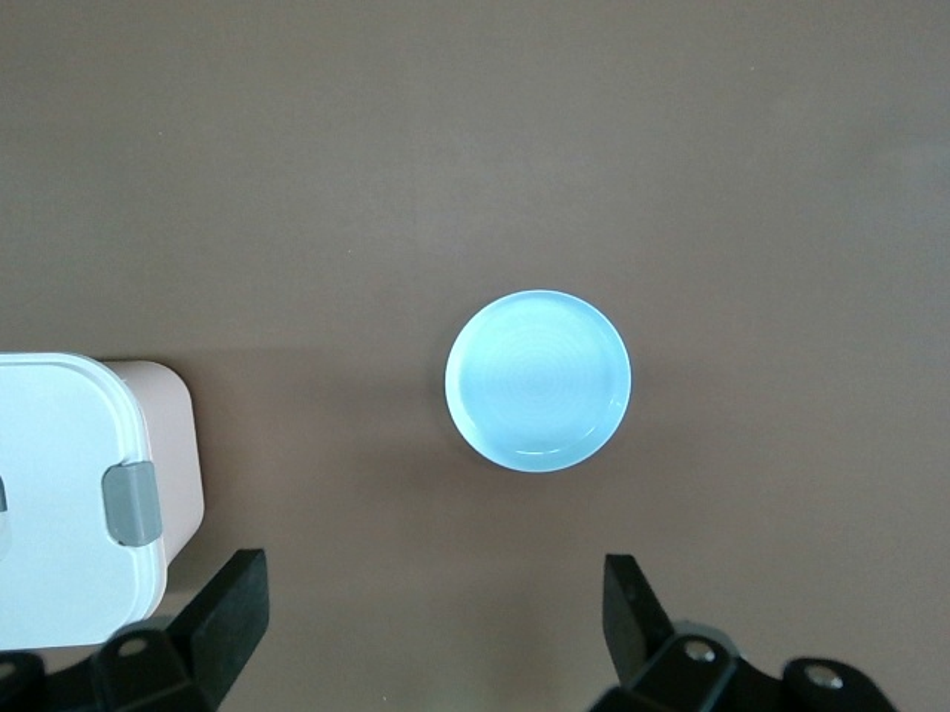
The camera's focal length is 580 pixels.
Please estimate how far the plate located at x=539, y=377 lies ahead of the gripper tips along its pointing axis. The axial distance from the jaws to the plate located at x=539, y=377 is 41.8 cm.
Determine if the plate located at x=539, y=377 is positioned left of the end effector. No.
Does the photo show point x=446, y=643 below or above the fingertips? In the photo, point x=446, y=643 is below the fingertips.
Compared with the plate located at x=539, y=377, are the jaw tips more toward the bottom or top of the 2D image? The jaw tips are closer to the bottom edge than the plate located at x=539, y=377.
